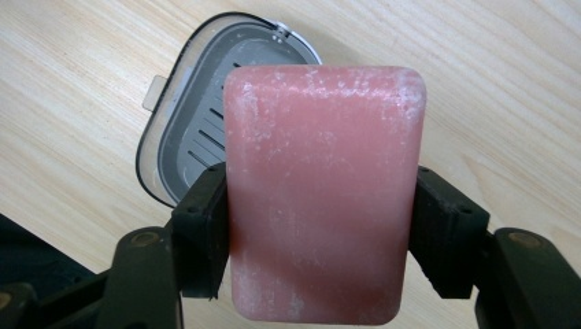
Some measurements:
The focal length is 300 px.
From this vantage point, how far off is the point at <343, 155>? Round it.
3in.

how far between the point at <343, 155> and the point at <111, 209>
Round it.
9in.

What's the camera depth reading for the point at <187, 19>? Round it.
8in.

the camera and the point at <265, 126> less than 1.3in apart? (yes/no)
No.

